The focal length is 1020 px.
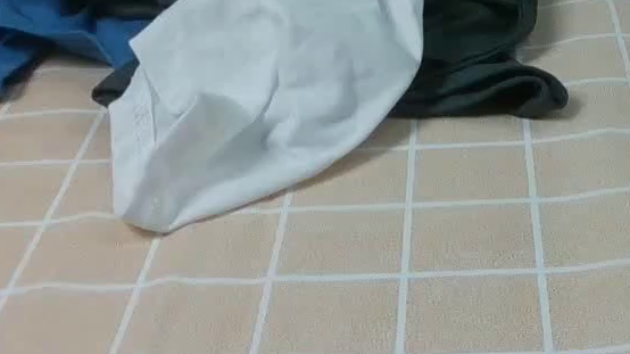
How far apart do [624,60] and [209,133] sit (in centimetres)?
18.7

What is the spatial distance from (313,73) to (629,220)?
0.14 meters

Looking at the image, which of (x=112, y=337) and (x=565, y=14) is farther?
(x=565, y=14)

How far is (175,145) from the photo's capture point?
40.3cm

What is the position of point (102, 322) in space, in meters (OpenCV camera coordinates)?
(-0.072, 0.050, 0.368)

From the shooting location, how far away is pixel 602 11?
485mm

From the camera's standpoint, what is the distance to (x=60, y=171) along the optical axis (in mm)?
449

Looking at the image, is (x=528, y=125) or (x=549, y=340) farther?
(x=528, y=125)

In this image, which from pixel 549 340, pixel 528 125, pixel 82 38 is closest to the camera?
pixel 549 340

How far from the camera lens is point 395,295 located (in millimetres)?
354

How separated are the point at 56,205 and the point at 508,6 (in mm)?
221

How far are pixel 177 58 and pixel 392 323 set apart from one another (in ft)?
0.55

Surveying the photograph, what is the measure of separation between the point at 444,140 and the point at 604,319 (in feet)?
0.39

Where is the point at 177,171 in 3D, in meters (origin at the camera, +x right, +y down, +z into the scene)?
(-0.052, -0.002, 0.404)

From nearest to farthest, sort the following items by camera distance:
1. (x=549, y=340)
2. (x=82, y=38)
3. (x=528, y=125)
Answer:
(x=549, y=340)
(x=528, y=125)
(x=82, y=38)

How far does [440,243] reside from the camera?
371 millimetres

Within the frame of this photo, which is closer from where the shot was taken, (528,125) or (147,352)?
(147,352)

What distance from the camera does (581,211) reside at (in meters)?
0.37

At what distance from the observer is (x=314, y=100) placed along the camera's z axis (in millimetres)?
421

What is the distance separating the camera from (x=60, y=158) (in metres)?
0.46

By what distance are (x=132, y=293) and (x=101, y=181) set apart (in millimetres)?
75

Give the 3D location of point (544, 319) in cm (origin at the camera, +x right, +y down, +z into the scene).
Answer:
(7.5, 4.7, 33.2)

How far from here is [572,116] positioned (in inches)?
16.52
